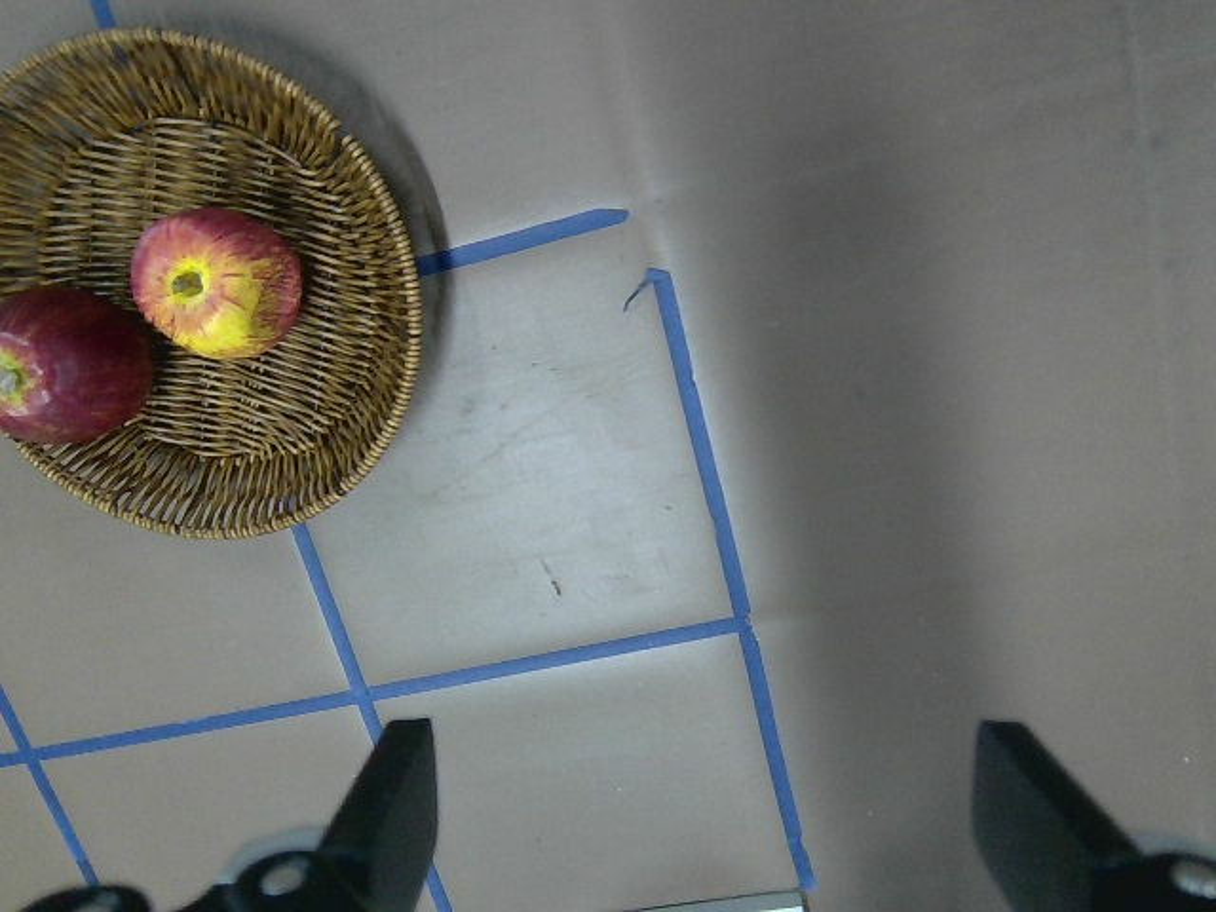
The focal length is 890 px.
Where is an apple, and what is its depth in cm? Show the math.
Position in the image: (217, 284)
Edges: (216, 208), (216, 358)
Size in pixels = 358 - 208 = 150 px
Real size ≈ 6.9 cm
Distance from the camera = focal length * real size / size in pixels = 890 * 6.9 / 150 = 40.9 cm
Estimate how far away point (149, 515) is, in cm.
48.5
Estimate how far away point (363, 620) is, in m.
0.536
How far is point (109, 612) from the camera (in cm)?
54.6
